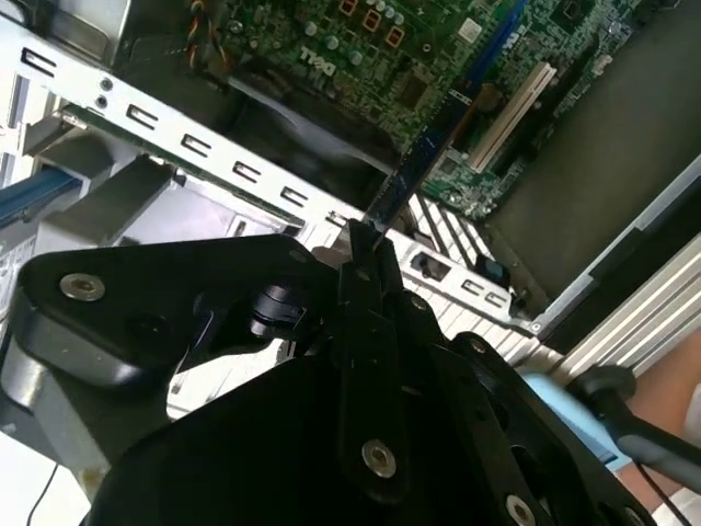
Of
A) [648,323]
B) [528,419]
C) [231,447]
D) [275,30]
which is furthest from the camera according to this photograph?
[648,323]

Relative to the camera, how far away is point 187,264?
0.293ft

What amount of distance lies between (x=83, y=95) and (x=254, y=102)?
0.212ft

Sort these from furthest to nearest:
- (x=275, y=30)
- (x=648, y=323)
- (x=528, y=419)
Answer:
1. (x=648, y=323)
2. (x=275, y=30)
3. (x=528, y=419)

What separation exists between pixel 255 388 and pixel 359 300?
0.041 meters

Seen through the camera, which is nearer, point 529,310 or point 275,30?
point 529,310

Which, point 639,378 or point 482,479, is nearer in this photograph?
point 482,479

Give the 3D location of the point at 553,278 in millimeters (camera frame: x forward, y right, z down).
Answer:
(273, 129, 10)

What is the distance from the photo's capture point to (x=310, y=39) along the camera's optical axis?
0.971 feet

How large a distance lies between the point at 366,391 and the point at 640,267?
19.9cm

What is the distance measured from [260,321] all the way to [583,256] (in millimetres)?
224

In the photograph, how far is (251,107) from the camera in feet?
0.614

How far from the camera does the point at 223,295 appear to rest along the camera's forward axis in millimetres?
91

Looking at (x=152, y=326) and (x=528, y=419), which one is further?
(x=528, y=419)

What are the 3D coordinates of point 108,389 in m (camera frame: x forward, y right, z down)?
(0.066, -0.037, 0.020)

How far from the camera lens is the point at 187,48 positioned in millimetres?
238

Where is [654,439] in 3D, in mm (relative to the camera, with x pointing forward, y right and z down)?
(441, 313, 183)

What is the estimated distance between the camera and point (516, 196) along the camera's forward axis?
1.141 feet

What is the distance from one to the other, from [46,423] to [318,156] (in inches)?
5.98

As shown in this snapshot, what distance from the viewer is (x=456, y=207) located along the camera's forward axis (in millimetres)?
363

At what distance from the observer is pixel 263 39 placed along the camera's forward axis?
295mm

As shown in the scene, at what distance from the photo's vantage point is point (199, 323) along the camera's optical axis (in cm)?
8.8

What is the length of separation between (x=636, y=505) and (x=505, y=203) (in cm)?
30.1
